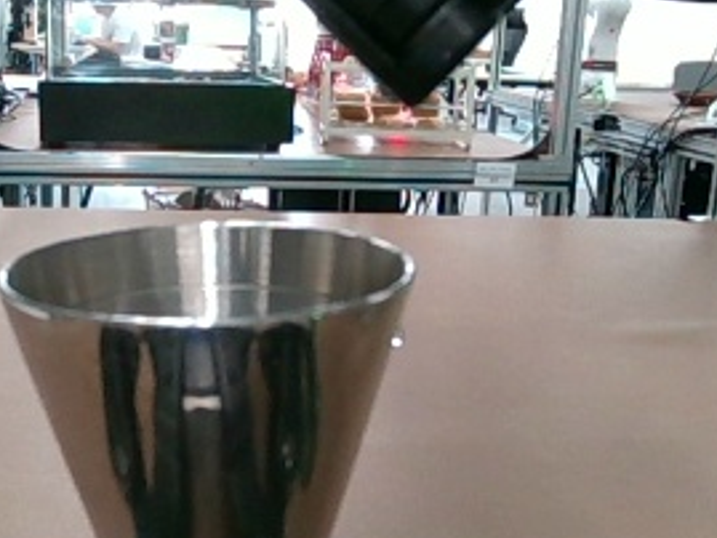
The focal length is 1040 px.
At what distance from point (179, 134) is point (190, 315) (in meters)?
1.86

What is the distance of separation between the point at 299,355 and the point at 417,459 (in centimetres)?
51.7

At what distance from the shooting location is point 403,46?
0.651 feet

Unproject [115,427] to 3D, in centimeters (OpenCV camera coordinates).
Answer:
(-2.6, 1.7, 10.8)

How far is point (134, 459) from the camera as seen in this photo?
0.11 m

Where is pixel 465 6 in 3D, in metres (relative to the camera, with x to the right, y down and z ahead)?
(0.020, -0.049, 0.197)

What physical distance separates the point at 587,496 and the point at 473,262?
1.881ft

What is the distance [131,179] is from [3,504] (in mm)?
1392

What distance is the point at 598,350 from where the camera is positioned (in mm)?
843

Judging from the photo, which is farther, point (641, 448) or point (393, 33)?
point (641, 448)

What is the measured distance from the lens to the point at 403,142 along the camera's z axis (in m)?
2.23

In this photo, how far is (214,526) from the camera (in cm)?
11.4

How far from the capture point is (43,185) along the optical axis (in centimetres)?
184.4

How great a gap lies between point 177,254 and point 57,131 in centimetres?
185.3

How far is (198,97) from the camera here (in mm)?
1951

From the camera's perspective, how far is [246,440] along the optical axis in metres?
0.11

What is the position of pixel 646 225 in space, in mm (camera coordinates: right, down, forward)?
(381, -58, 1406)

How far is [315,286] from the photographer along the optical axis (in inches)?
5.47

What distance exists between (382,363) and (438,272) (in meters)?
0.95
